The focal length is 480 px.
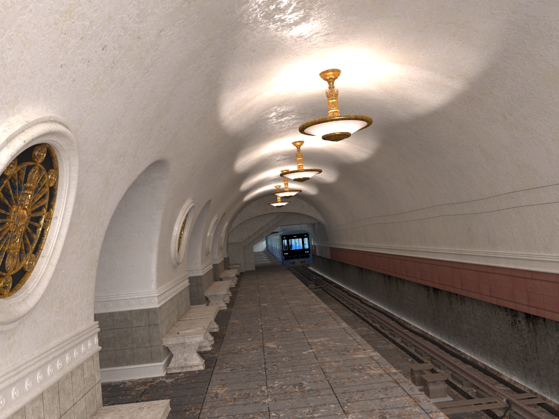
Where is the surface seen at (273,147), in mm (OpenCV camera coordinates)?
(-148, -1471, 11396)

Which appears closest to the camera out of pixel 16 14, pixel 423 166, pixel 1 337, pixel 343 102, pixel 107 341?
pixel 16 14

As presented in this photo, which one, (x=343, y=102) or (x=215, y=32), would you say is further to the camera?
(x=343, y=102)

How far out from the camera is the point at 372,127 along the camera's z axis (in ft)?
30.9

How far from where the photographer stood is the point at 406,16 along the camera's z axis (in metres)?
5.00

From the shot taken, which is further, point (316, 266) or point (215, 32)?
point (316, 266)

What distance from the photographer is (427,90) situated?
6.82 meters

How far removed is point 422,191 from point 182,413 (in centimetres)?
731

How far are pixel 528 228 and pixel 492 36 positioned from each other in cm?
336

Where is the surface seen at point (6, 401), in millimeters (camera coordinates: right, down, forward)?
(-1535, 1080, 2725)

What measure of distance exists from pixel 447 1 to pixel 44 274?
13.8ft

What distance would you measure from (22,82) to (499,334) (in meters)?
8.66

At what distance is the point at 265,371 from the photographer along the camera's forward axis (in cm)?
667

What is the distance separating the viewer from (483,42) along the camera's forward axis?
5161 mm

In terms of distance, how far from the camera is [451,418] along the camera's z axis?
288 inches

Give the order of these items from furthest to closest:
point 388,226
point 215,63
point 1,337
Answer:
point 388,226 > point 215,63 > point 1,337

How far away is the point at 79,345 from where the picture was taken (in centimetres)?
387

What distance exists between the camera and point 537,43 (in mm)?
4749

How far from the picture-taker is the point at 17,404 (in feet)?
9.24

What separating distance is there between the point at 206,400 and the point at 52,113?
13.5ft

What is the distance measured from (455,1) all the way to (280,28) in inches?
66.0

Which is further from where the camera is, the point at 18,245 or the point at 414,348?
the point at 414,348

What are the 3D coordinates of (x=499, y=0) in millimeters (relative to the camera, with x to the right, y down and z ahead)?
(1996, -1902, 4398)
